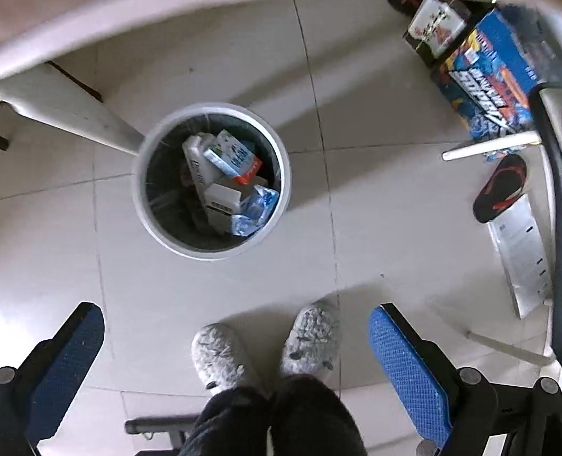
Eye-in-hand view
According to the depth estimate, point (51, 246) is 65.7cm from the camera.
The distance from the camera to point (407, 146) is 72.7cm.
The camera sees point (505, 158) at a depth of 72.9cm.
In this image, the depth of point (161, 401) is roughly 63.8cm.
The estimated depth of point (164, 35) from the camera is 69.7cm.
